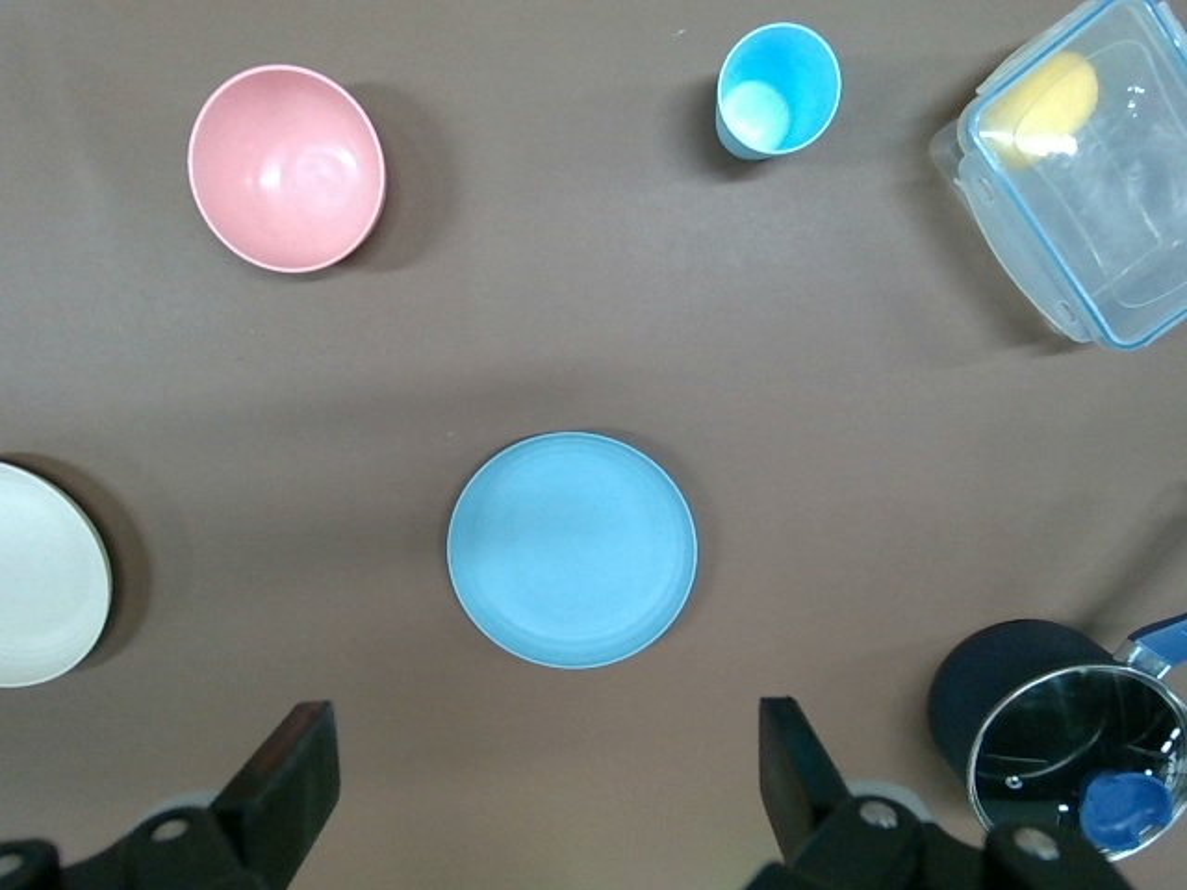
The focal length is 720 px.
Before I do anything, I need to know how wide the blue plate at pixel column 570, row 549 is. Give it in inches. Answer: 8.0 in.
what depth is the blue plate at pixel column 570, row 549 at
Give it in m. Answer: 0.593 m.
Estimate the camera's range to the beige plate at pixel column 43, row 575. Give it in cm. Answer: 58.9 cm.
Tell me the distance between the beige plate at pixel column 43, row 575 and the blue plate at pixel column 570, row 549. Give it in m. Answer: 0.438 m.
